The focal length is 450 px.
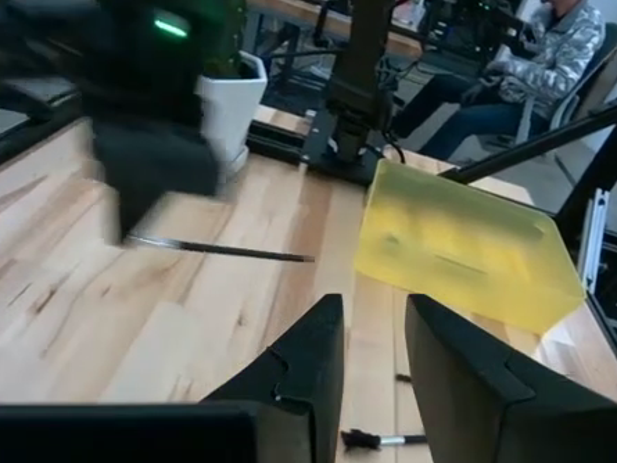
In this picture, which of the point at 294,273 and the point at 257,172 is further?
the point at 257,172

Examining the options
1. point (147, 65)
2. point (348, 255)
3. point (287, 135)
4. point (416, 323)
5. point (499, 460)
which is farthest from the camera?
point (287, 135)

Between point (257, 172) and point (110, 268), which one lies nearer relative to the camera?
point (110, 268)

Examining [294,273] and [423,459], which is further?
[294,273]

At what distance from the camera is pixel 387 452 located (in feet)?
1.107

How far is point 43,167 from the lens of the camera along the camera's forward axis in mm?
526

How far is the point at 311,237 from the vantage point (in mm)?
537

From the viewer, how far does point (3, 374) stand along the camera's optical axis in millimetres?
322

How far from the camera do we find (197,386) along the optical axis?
349mm

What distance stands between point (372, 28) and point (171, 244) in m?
0.338

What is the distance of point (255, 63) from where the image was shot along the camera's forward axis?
56.4 cm

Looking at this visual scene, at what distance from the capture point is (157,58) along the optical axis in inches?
8.98

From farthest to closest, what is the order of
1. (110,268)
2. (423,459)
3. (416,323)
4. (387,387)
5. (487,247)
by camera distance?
(487,247), (110,268), (387,387), (423,459), (416,323)

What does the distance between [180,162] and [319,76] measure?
9.617ft

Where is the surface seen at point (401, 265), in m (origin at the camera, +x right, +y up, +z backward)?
(0.101, -0.037, -0.482)

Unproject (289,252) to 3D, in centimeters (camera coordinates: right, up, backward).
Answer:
(-2.1, -2.4, -50.5)

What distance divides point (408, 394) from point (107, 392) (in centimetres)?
24.0

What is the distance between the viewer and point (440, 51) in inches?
78.86

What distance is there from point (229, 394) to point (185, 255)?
41.6 cm

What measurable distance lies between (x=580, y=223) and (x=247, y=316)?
0.518 m

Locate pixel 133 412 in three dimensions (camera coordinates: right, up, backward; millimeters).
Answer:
(-14, -14, -36)

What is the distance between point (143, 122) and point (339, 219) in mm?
407

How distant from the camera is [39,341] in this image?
34.9 centimetres
